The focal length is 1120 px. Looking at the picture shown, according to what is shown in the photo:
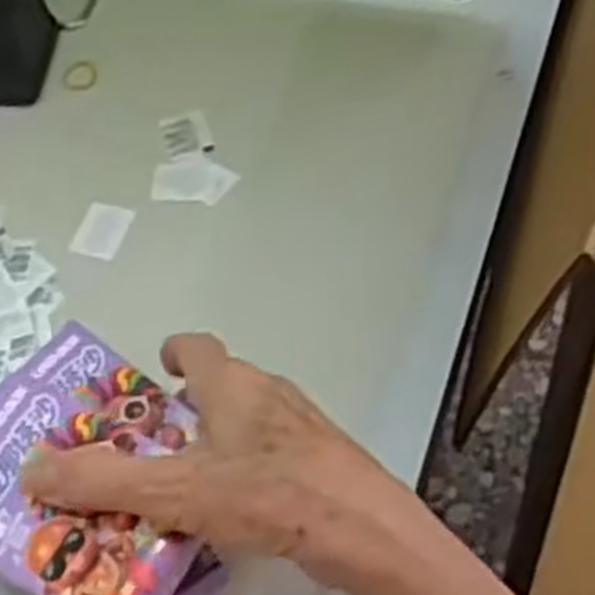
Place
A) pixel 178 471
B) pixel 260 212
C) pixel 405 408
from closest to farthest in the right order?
pixel 178 471 → pixel 405 408 → pixel 260 212

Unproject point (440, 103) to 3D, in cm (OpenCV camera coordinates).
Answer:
(7.3, -9.9, 58.9)

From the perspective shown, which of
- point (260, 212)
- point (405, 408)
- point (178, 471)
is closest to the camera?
point (178, 471)

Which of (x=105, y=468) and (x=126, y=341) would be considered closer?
(x=105, y=468)

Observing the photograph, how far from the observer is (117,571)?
1.195 feet

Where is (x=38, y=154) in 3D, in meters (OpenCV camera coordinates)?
(-0.135, -0.075, 0.585)

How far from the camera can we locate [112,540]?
0.37 meters

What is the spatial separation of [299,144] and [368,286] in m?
0.10

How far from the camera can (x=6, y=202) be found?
56.7 cm

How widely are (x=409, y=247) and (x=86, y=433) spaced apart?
0.673ft

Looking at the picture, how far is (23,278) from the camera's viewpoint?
539mm

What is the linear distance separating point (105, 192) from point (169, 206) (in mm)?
35

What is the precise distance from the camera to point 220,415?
375mm

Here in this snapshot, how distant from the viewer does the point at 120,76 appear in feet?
2.01

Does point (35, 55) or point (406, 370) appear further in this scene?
point (35, 55)

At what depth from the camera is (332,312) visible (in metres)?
0.52

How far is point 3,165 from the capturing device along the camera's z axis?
0.58m

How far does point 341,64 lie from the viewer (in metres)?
0.61

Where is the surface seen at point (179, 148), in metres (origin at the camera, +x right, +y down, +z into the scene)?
(-0.061, -0.076, 0.579)

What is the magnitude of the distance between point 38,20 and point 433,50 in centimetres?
21.0

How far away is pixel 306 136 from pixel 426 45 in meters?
0.09

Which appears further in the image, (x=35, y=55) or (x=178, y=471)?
(x=35, y=55)

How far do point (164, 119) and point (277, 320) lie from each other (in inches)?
5.41
